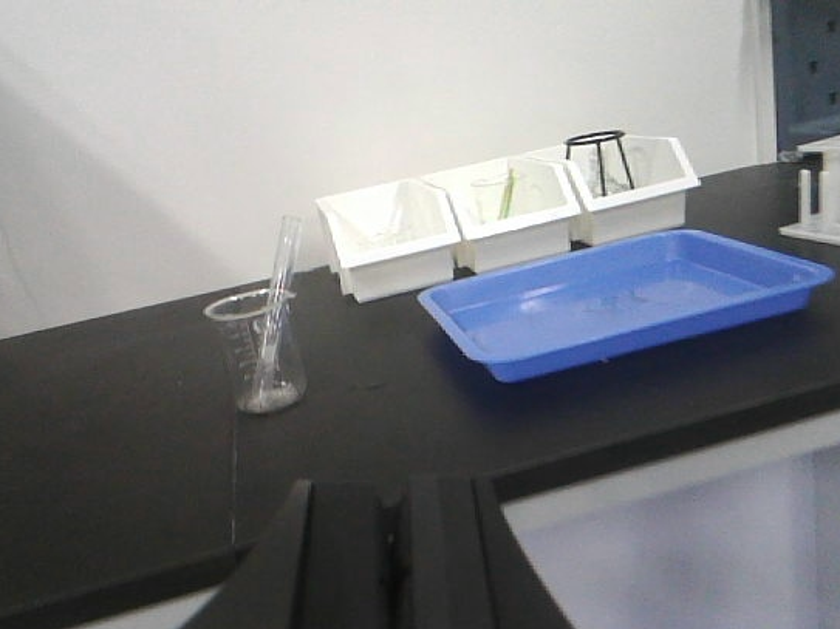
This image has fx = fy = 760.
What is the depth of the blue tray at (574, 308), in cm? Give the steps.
True span ≈ 33.0 cm
Opposite edges: (451, 339), (791, 256)
Apparent span = √((791 - 451)² + (339 - 256)²) = 350 px
Distance = focal length × true span / apparent span = 760 × 33.0 / 350 = 71.7 cm
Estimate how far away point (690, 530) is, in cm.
103.1
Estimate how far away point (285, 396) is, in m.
0.702
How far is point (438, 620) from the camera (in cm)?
8.3
